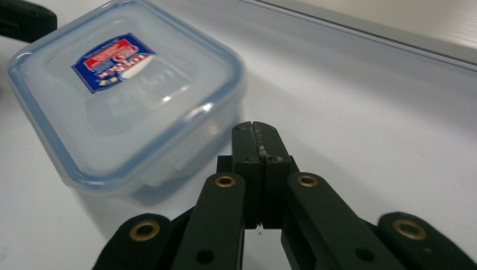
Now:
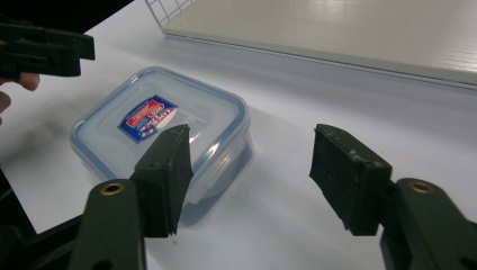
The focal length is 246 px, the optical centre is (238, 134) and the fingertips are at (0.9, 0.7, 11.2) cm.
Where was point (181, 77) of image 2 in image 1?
[168, 16]
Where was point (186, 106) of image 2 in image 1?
[166, 54]
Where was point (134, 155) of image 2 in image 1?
[85, 108]
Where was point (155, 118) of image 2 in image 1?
[123, 64]
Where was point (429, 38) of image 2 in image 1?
out of view
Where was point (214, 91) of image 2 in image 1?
[207, 42]
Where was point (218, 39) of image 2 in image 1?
out of view
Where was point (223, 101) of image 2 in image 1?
[215, 57]
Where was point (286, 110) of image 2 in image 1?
[294, 83]
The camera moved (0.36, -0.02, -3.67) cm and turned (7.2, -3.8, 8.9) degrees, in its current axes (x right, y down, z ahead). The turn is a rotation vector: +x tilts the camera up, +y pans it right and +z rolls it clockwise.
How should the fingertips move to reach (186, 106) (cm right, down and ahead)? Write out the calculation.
Match in image 1: (166, 54)
Lens distortion: small
Without the rotation = (166, 54) rotated by (-7.2, 3.8, -8.9) degrees = (177, 98)
Shift in x = 177 - 186 = -9 px, too small to triangulate
Depth: about 16.5 cm
Right of the camera = (x - centre x) * depth / focal length = (186 - 238) * 16.5 / 246 = -3.5 cm
Down from the camera = (y - centre y) * depth / focal length = (106 - 134) * 16.5 / 246 = -1.9 cm
Offset = (right, down, depth) - fingertips = (-3.5, -1.9, 16.5) - (0.9, 0.7, 11.2) = (-4.4, -2.6, 5.3) cm
Is that point where the fingertips would close? no
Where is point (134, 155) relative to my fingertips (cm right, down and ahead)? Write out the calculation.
Match in image 1: (85, 108)
Lens distortion: small
Without the rotation = (85, 108) rotated by (-7.2, 3.8, -8.9) degrees = (107, 161)
Shift in x = 107 - 134 = -27 px
Pixels from centre = 107 - 238 = -131 px
Depth = (focal length * move right - pixels from centre * move ahead) / shift = (246 * 0.36 - (-131) * (-3.67)) / (-27) = (88.56 - 480.77) / (-27) = -392.21 / (-27) = 14.5 cm
Right of the camera = (x - centre x) * depth / focal length = (134 - 238) * 14.5 / 246 = -6.1 cm
Down from the camera = (y - centre y) * depth / focal length = (155 - 134) * 14.5 / 246 = 1.2 cm
Offset = (right, down, depth) - fingertips = (-6.1, 1.2, 14.5) - (0.9, 0.7, 11.2) = (-7.0, 0.5, 3.3) cm
Is that point where the fingertips would close? no
